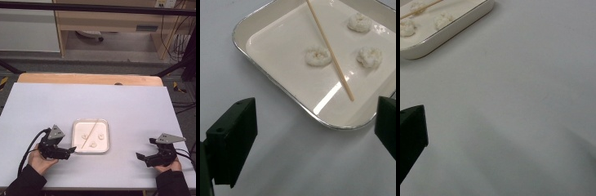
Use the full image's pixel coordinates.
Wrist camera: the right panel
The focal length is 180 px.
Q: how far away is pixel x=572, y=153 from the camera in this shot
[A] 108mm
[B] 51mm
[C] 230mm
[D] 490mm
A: A
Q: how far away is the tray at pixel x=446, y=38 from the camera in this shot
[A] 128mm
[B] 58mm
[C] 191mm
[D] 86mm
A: C
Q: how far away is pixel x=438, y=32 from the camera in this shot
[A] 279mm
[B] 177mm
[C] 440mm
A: B
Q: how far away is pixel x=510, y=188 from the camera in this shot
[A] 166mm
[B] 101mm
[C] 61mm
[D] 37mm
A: B
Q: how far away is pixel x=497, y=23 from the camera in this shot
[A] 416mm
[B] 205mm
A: B
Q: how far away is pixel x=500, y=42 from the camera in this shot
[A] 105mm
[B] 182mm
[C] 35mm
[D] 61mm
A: B
